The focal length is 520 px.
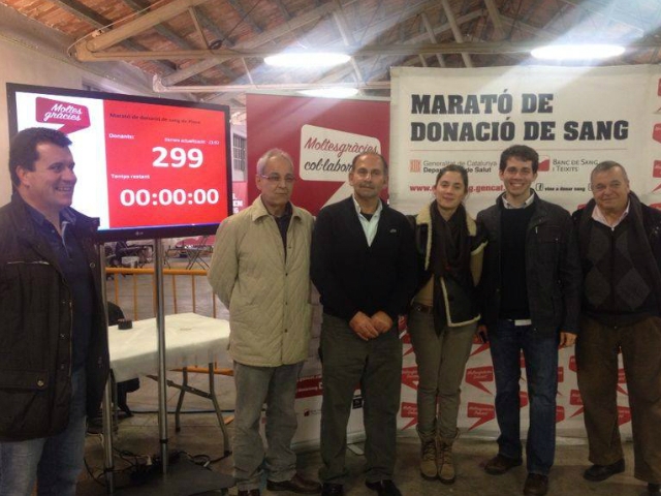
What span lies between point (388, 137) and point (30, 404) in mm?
2462

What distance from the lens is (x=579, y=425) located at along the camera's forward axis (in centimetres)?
333

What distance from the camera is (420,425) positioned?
2803 millimetres

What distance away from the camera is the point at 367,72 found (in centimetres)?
1320

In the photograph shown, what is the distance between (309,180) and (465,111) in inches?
40.9

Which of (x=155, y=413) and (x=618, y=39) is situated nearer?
(x=155, y=413)

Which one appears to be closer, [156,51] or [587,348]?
[587,348]

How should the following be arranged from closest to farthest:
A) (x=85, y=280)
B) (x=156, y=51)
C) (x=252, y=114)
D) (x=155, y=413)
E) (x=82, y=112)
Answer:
(x=85, y=280), (x=82, y=112), (x=252, y=114), (x=155, y=413), (x=156, y=51)

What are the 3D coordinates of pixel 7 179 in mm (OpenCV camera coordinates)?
(-4542, -966, 7281)

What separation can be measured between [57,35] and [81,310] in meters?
8.26

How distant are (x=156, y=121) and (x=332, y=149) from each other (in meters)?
1.16

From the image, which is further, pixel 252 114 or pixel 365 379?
pixel 252 114

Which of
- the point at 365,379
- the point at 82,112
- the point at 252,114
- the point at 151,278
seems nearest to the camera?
the point at 82,112

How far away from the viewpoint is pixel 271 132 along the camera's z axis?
313 centimetres

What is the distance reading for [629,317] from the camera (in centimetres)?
255

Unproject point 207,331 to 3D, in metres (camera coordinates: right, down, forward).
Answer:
(-0.79, 0.53, 3.31)

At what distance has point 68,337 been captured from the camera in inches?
65.4

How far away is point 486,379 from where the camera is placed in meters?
3.35

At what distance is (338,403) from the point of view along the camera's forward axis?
2.56 m

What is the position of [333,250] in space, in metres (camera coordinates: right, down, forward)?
(0.01, 0.01, 2.48)

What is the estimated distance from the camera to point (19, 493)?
166 centimetres

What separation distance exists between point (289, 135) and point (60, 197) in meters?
1.66

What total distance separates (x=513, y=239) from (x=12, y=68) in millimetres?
7558
